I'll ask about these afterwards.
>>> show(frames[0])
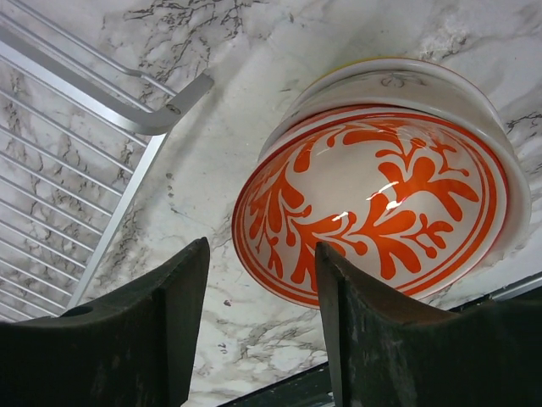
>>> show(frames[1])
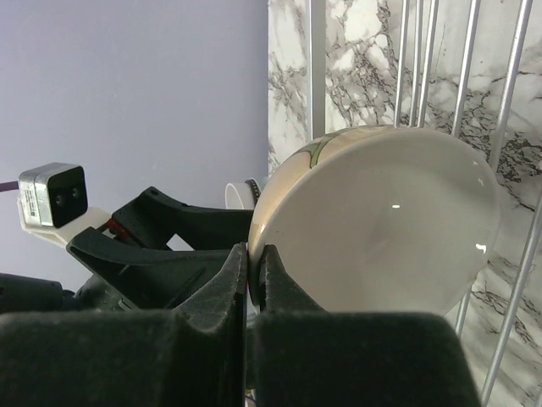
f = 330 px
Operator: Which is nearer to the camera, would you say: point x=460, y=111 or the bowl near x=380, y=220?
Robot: bowl near x=380, y=220
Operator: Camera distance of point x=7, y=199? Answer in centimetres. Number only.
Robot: 55.2
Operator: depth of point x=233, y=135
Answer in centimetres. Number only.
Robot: 64.1
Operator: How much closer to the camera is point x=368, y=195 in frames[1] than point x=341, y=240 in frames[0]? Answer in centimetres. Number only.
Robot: 3.0
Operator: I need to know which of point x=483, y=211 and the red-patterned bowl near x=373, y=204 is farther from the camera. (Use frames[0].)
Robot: red-patterned bowl near x=373, y=204
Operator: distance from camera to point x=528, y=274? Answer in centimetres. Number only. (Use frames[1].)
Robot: 18.8
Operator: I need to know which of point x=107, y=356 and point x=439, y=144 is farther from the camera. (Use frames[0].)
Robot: point x=439, y=144
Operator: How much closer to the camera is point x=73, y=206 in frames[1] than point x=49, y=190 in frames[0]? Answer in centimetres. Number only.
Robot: 4.1
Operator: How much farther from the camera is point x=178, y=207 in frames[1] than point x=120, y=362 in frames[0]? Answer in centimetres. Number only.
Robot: 24.0
